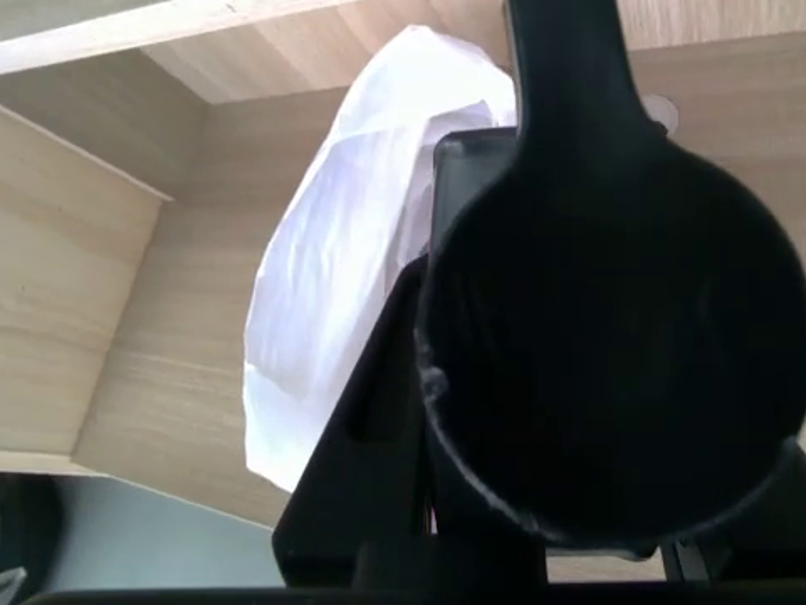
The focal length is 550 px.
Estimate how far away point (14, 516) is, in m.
1.424
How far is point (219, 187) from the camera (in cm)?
67.3
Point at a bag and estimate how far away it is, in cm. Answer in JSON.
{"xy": [432, 89], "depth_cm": 44.6}
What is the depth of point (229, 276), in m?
0.611
